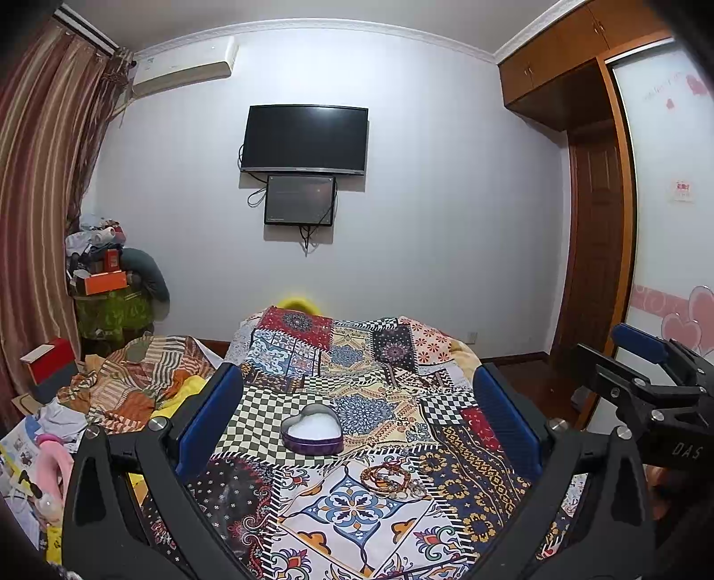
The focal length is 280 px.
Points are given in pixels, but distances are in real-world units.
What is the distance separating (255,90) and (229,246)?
3.440 feet

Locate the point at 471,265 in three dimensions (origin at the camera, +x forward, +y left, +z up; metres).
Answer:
(1.750, -0.776, 0.152)

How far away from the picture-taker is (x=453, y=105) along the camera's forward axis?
4.964 feet

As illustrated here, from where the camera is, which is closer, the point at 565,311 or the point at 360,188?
the point at 360,188

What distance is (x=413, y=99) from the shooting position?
1481mm

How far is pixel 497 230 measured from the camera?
172.4cm

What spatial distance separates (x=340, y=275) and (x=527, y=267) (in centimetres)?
142.2

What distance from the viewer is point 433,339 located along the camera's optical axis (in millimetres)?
925

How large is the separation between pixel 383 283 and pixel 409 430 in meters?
1.323

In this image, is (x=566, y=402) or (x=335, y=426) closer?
(x=335, y=426)

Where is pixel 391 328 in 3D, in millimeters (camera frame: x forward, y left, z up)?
(999, -123, -151)

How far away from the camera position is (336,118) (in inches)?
54.94

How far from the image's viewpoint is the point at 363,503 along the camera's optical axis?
24.5cm

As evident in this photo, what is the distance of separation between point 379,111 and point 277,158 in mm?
707

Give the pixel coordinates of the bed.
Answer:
[451, 531]

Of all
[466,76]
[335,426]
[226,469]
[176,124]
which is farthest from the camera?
[466,76]

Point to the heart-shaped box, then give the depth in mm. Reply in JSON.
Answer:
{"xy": [313, 429], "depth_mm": 397}

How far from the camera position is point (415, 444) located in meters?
0.369

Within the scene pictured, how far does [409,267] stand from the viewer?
1700 millimetres
